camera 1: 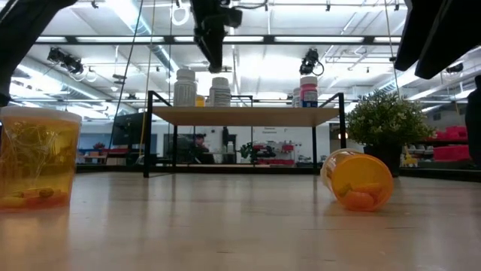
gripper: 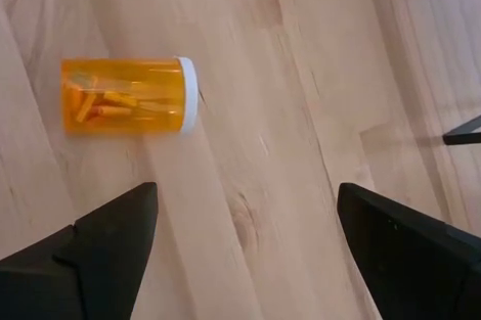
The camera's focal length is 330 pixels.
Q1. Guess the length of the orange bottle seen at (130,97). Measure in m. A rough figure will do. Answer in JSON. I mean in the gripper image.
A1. {"value_m": 0.07}

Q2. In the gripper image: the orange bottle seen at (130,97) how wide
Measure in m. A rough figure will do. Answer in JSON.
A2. {"value_m": 0.04}

